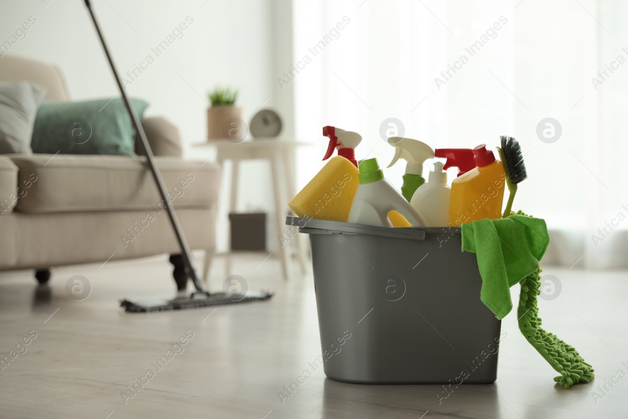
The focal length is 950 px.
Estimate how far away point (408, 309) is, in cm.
152.3
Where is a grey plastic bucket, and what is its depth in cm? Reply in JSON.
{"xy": [398, 305], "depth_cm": 152.4}
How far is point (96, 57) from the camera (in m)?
3.844
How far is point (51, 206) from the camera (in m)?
2.524
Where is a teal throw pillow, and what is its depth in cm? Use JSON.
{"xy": [86, 127], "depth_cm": 290.1}
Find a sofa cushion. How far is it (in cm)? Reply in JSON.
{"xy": [112, 183], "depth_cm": 265.9}
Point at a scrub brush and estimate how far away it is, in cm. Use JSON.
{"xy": [512, 167], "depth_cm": 153.0}
